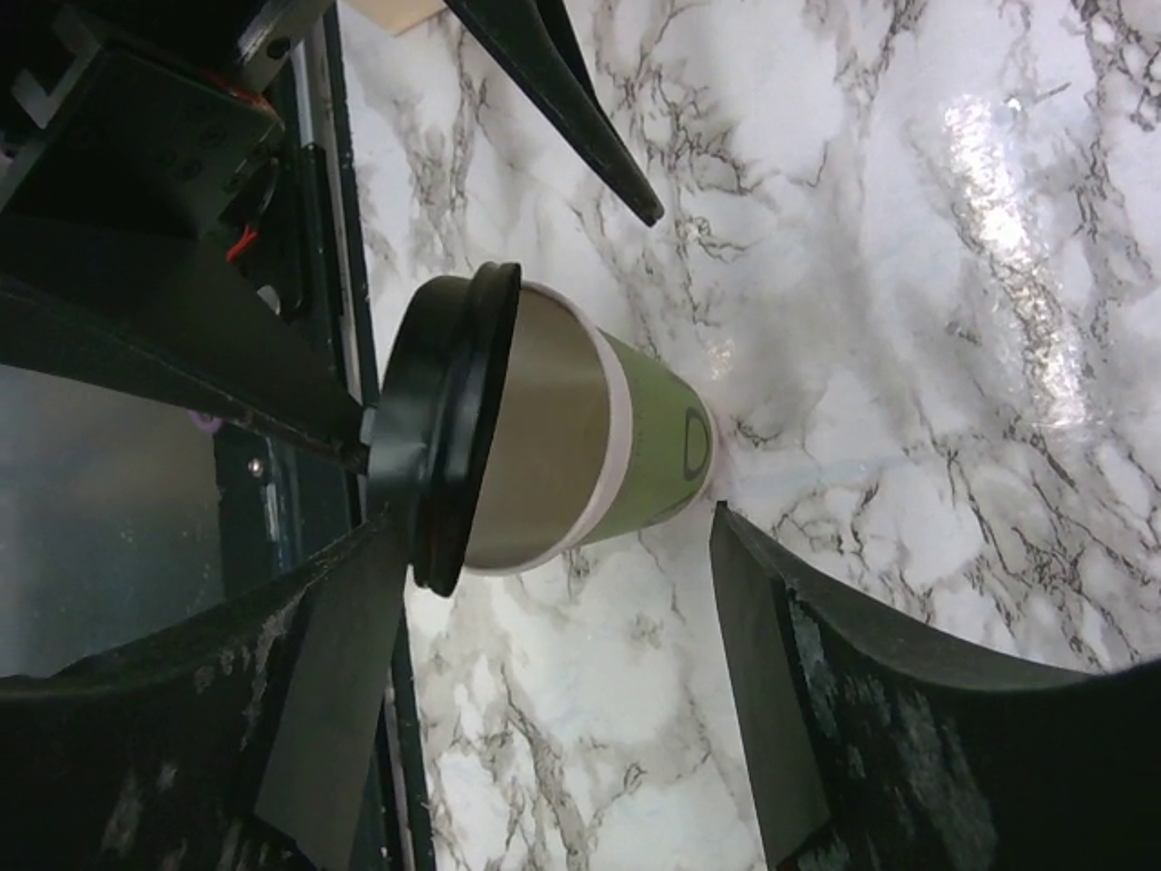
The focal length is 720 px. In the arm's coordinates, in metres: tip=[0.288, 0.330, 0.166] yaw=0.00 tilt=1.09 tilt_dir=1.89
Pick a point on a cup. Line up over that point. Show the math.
Cup: pixel (603, 452)
Where the gripper would land: (769, 531)
Error right in the image ≈ -0.012 m
Error up in the image ≈ 0.022 m
Image right, in the arm's axes = (cos(yaw), sin(yaw)) = (cos(0.00), sin(0.00)) = (1.000, 0.000)
Image up, in the arm's axes = (-sin(yaw), cos(yaw)) = (0.000, 1.000)
Move = error right × image right + error up × image up = -0.012 × (1.000, 0.000) + 0.022 × (0.000, 1.000) = (-0.012, 0.022) m
Goal = tip + move = (0.288, 0.330) + (-0.012, 0.022) = (0.276, 0.352) m
Distance to move = √((-0.012)² + 0.022²) = 0.025 m
Lined up already (within 0.02 m)? 0.025 ≥ 0.02, so no
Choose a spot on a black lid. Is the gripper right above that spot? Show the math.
Black lid: pixel (445, 372)
Where the gripper would land: (769, 531)
Error right in the image ≈ -0.023 m
Error up in the image ≈ 0.036 m
Image right, in the arm's axes = (cos(yaw), sin(yaw)) = (cos(0.00), sin(0.00)) = (1.000, 0.000)
Image up, in the arm's axes = (-sin(yaw), cos(yaw)) = (0.000, 1.000)
Move = error right × image right + error up × image up = -0.023 × (1.000, 0.000) + 0.036 × (0.000, 1.000) = (-0.023, 0.036) m
Goal = tip + move = (0.288, 0.330) + (-0.023, 0.036) = (0.265, 0.366) m
Distance to move = √((-0.023)² + 0.036²) = 0.043 m
Lined up (within 0.02 m)? 0.043 ≥ 0.02, so no
